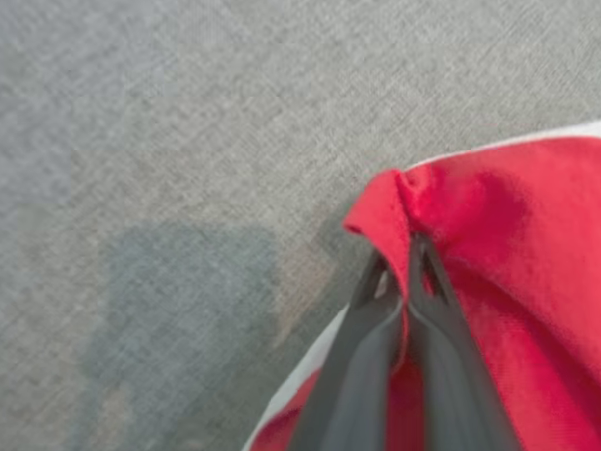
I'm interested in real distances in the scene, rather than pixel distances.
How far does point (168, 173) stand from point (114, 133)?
0.048 feet

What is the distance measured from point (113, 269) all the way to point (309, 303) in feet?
0.152

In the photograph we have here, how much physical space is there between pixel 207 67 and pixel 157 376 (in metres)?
0.078

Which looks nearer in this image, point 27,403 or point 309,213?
point 27,403

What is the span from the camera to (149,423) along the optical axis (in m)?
0.097

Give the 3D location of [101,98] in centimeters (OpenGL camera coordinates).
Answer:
(-4.6, 3.0, -10.6)

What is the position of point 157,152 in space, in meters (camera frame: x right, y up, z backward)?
(-0.034, 0.018, -0.108)

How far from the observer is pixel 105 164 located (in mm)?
103

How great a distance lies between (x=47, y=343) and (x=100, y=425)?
0.020 meters

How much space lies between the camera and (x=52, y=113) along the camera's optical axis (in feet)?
0.332

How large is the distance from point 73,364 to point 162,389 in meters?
0.018

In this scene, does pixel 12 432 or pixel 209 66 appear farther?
pixel 209 66

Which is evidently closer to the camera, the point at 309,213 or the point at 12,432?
the point at 12,432

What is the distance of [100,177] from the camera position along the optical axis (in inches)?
4.03

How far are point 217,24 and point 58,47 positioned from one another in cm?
3.7

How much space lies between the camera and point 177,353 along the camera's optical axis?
101 mm

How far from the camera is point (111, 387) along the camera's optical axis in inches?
3.75

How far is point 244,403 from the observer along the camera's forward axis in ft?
0.342

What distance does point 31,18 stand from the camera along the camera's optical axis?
104 millimetres

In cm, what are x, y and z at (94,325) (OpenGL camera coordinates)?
(-4.3, -2.1, -9.6)

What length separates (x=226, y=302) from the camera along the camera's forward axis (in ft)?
0.353
